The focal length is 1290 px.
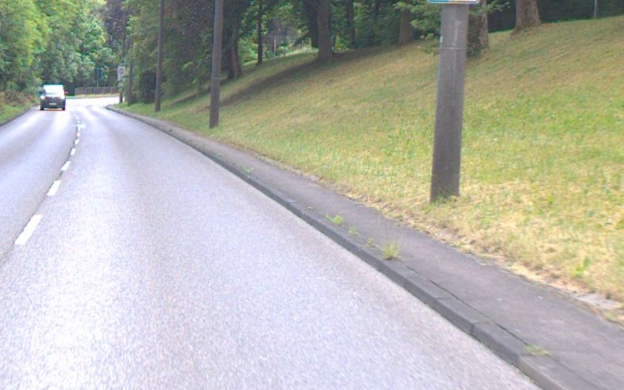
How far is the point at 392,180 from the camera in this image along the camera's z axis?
18681 millimetres

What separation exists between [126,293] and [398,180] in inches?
357

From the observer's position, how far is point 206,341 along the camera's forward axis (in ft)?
26.3

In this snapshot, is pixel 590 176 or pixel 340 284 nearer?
pixel 340 284

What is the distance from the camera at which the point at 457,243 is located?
1282 cm

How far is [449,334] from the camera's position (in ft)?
27.4

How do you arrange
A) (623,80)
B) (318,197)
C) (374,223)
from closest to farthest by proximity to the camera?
(374,223), (318,197), (623,80)

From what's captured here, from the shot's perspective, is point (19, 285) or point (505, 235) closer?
point (19, 285)

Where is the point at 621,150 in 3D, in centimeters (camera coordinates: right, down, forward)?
(376, -54, 1628)

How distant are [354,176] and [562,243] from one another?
8.96 m

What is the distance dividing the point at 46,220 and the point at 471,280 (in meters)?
6.85

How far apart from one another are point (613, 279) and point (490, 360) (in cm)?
247

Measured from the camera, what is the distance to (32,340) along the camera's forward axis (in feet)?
26.3

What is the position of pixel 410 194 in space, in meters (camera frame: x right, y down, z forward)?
(1.26, -0.02, 17.13)

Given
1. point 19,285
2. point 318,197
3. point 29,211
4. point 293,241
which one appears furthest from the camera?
point 318,197

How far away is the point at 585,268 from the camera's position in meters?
10.3

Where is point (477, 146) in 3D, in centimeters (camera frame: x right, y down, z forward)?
(256, -73, 2049)

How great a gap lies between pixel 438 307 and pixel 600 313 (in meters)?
1.19

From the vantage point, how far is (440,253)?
1193 centimetres

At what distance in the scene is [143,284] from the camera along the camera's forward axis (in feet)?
33.9

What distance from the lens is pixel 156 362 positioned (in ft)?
24.2

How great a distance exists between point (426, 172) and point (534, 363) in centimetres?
1123

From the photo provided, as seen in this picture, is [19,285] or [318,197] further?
[318,197]
